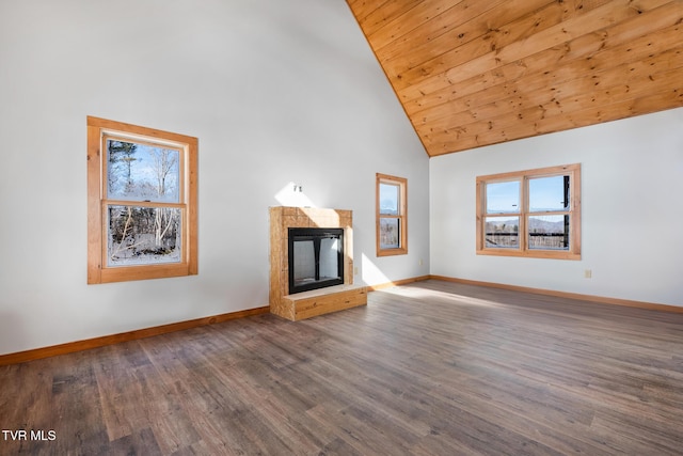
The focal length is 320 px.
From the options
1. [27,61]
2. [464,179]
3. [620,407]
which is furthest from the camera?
[464,179]

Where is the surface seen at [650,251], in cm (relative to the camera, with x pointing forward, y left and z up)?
(427, -416, -32)

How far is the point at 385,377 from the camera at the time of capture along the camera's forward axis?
2.28 meters

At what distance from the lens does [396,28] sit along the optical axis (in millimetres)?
4863

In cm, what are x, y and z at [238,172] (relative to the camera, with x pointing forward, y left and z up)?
(385, 125, 67)

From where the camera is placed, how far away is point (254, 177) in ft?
13.1

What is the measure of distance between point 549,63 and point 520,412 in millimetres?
4299

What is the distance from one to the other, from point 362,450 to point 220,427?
780mm

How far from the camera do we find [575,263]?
4855 mm

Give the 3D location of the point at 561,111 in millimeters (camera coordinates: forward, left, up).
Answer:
(4711, -3273, 1728)

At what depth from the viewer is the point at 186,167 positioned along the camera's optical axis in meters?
3.49

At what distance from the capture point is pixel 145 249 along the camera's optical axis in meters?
3.31

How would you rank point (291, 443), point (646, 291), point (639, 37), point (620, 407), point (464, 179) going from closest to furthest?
1. point (291, 443)
2. point (620, 407)
3. point (639, 37)
4. point (646, 291)
5. point (464, 179)

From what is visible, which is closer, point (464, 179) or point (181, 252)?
point (181, 252)

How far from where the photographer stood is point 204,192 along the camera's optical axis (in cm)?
358

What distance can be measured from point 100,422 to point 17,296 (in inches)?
63.9

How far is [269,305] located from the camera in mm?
4105

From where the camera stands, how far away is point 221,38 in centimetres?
372

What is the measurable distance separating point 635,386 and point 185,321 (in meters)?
3.91

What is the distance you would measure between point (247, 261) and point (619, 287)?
5.14 meters

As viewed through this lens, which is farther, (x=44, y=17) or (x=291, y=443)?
(x=44, y=17)

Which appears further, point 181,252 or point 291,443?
point 181,252

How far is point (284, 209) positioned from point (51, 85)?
238 centimetres
